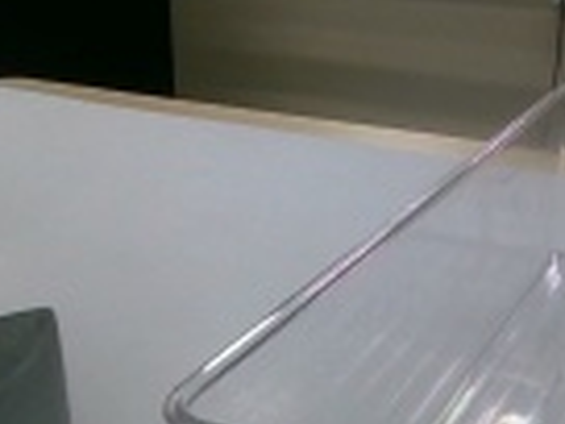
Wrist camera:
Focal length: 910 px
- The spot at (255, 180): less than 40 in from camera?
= yep
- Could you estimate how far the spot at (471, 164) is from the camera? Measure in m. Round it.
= 0.26
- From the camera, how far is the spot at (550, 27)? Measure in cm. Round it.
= 151
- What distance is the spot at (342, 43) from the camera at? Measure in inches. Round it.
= 68
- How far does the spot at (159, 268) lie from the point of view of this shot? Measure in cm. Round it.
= 38
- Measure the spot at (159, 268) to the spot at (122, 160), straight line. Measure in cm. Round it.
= 15
